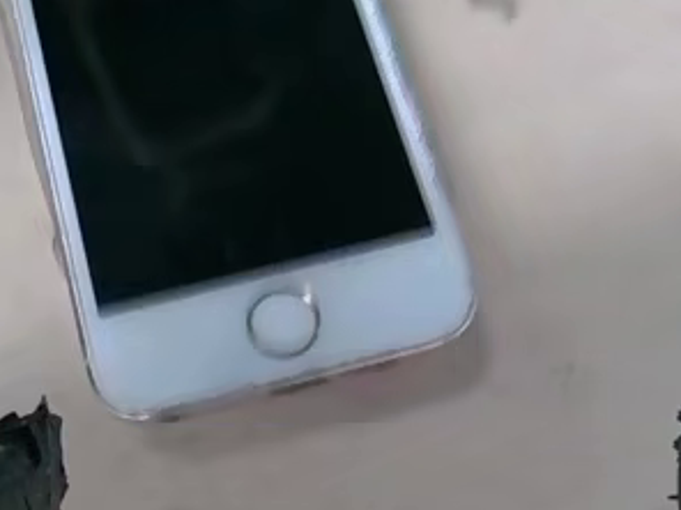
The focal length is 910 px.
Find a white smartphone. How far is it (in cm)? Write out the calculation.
Pixel: (256, 230)
Edges: (34, 135), (391, 48)
Span in the image = √((391 - 34)² + (135 - 48)²) = 367 px
Real span ≈ 5.6 cm
Depth = focal length · real span / span in the image = 910 · 5.6 / 367 = 13.9 cm
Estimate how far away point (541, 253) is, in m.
0.147
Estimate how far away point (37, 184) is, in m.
0.149
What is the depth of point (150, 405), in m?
0.129
